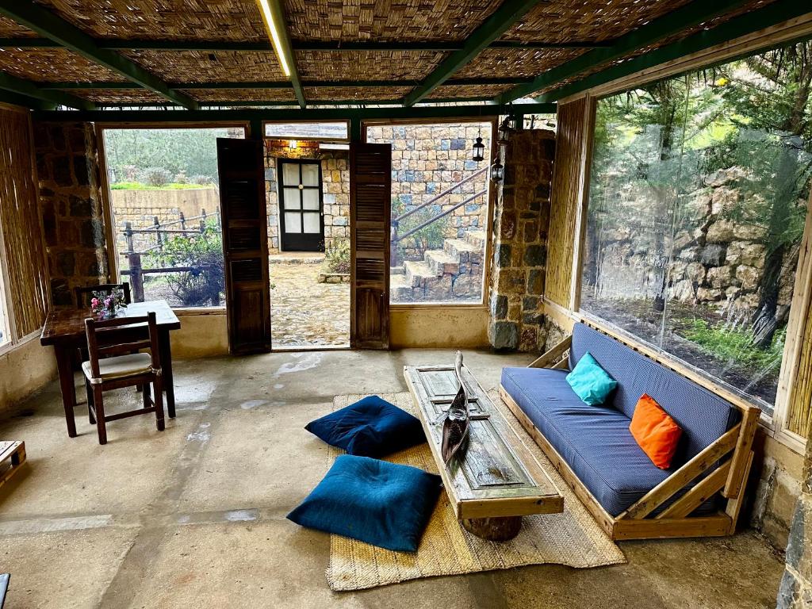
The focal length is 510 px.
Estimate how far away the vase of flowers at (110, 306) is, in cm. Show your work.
Opposite edges: (89, 305), (126, 305)
Physical span ~ 30.8 cm
Apparent span = 126 - 89 = 37 px
Depth = focal length * physical span / apparent span = 510 * 30.8 / 37 = 424.5 cm
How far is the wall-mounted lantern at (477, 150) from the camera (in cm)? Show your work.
Opposite edges: (478, 136), (478, 162)
Physical span ~ 27.8 cm
Apparent span = 162 - 136 = 26 px
Depth = focal length * physical span / apparent span = 510 * 27.8 / 26 = 545.3 cm
